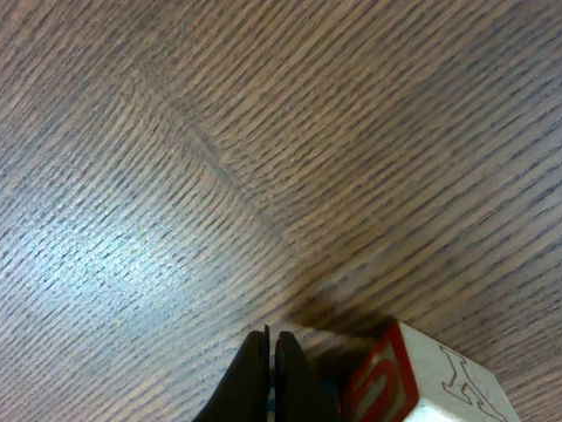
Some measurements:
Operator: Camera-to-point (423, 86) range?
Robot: roughly 8.7 centimetres
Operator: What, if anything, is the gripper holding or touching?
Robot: It isn't clear whether the dark gripper tips at the bottom edge are touching anything, as the view there is cut off.
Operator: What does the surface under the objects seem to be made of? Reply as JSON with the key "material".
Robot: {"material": "wood"}
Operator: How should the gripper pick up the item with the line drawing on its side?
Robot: Grip gently by opposite sides
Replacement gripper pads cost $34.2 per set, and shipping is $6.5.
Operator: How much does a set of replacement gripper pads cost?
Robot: $34.2 per set
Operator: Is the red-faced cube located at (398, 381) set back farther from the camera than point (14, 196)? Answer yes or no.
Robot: no
